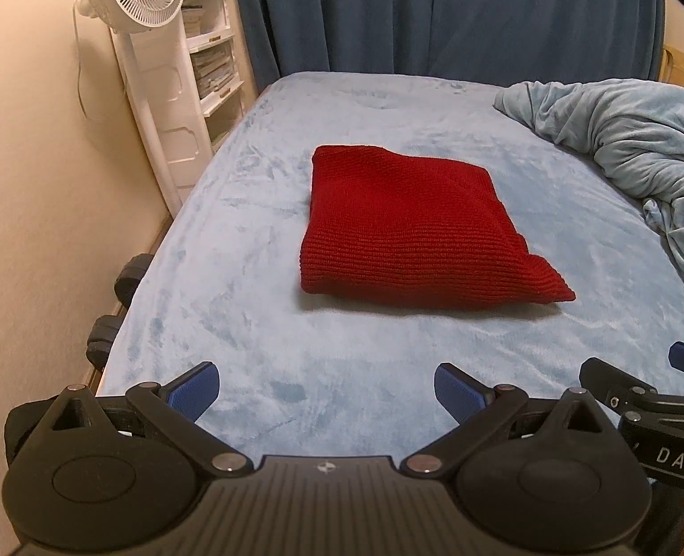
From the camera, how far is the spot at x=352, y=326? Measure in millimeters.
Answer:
Approximately 356 millimeters.
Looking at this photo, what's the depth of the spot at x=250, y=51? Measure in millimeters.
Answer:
Approximately 1115 millimeters.
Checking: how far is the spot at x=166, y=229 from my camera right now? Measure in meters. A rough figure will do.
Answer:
Approximately 1.12 meters.
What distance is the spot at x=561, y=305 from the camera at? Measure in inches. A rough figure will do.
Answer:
Approximately 15 inches.
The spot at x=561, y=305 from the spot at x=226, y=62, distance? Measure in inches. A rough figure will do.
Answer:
Approximately 55 inches.
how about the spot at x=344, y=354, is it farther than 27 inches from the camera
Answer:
Nope.
